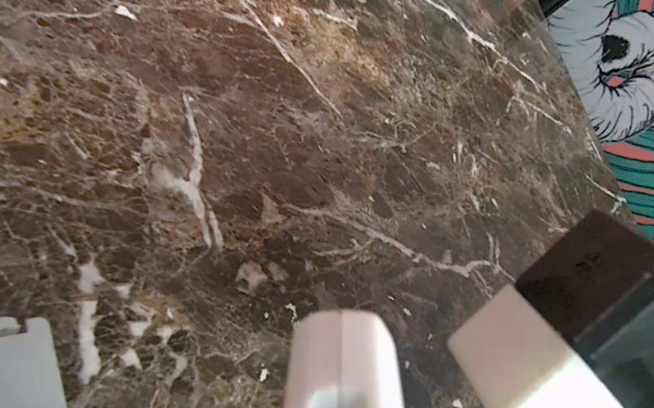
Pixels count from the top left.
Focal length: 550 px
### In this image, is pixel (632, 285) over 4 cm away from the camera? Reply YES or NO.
YES.

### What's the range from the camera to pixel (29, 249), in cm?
Somewhere near 18.2 cm.

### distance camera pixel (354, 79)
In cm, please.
It's about 36.4 cm away.

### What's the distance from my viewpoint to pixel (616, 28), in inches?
31.2 in, roughly.

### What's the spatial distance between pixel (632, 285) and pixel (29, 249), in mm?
roughly 173 mm

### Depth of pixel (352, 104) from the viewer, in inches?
It's roughly 13.8 in from the lens.

